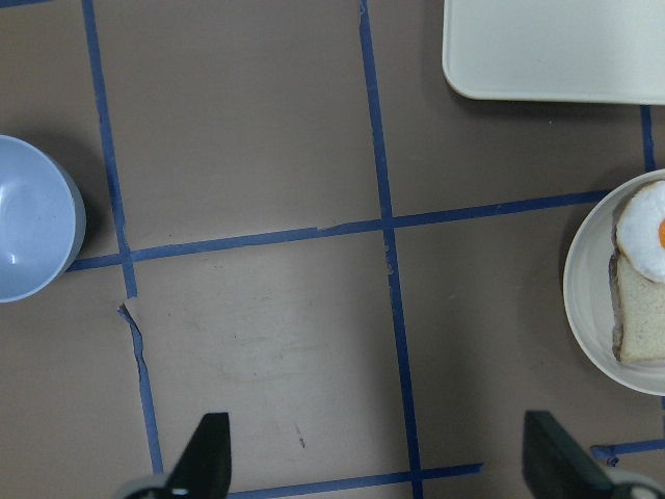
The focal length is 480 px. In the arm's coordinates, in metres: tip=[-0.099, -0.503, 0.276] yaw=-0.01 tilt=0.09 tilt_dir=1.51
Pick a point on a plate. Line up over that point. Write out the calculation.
Plate: pixel (587, 298)
Spot straight below the gripper: (350, 306)
Offset right in the image ~ 0.213 m
Offset up in the image ~ 0.004 m
Image right, in the arm's axes = (cos(yaw), sin(yaw)) = (cos(-0.01), sin(-0.01)) = (1.000, -0.010)
Image up, in the arm's axes = (-sin(yaw), cos(yaw)) = (0.010, 1.000)
Move = offset right * image right + offset up * image up = 0.213 * (1.000, -0.010) + 0.004 * (0.010, 1.000) = (0.213, 0.002) m
Target = tip + move = (-0.099, -0.503) + (0.213, 0.002) = (0.114, -0.501) m
Length of the move = sqrt(0.213**2 + 0.002**2) = 0.213 m
Lined up before the move (within 0.02 m)? 0.213 >= 0.02, so no
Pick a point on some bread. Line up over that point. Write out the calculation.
Bread: pixel (640, 296)
Spot straight below the gripper: (350, 306)
Offset right in the image ~ 0.253 m
Offset up in the image ~ 0.007 m
Image right, in the arm's axes = (cos(yaw), sin(yaw)) = (cos(-0.01), sin(-0.01)) = (1.000, -0.010)
Image up, in the arm's axes = (-sin(yaw), cos(yaw)) = (0.010, 1.000)
Move = offset right * image right + offset up * image up = 0.253 * (1.000, -0.010) + 0.007 * (0.010, 1.000) = (0.253, 0.004) m
Target = tip + move = (-0.099, -0.503) + (0.253, 0.004) = (0.154, -0.499) m
Length of the move = sqrt(0.253**2 + 0.004**2) = 0.253 m
Lined up before the move (within 0.02 m)? 0.253 >= 0.02, so no
